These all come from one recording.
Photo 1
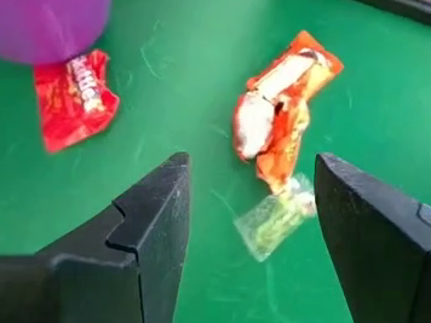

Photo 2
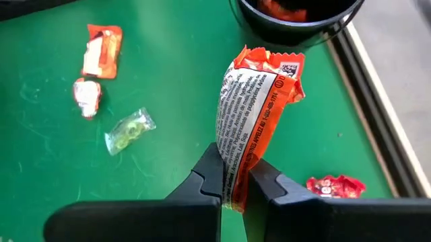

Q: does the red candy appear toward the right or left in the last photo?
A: right
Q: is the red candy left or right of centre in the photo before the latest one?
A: left
